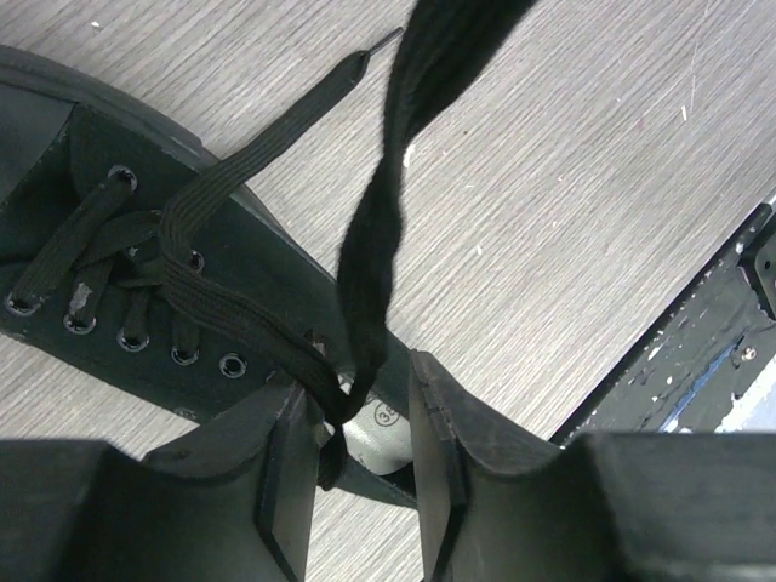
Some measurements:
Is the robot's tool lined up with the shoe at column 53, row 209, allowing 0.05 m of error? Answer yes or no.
No.
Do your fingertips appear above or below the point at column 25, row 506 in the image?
Above.
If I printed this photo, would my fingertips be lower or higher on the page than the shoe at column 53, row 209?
Lower.
